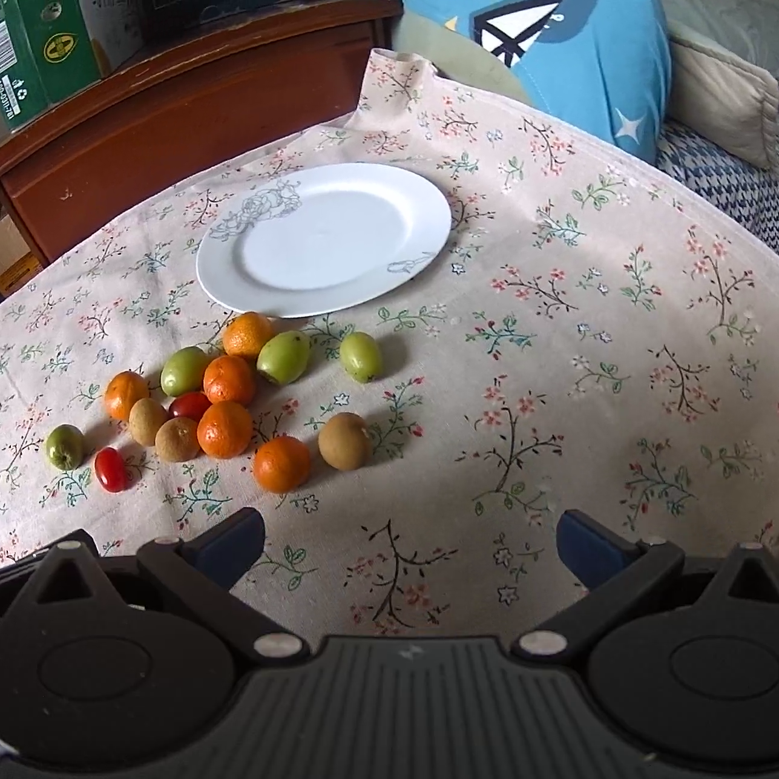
need distance the white plate at pixel (325, 241) to the brown fruit at pixel (345, 440)
=> about 18.8 centimetres
What's the brown fruit's width?
=> about 2.6 centimetres
In three-dimensional space, how far apart are the flowery cloth at pixel (597, 362) and the blue cushion at pixel (586, 66)?
=> about 20.1 centimetres
Nearer to camera: the brown fruit, or the flowery cloth?
=> the brown fruit
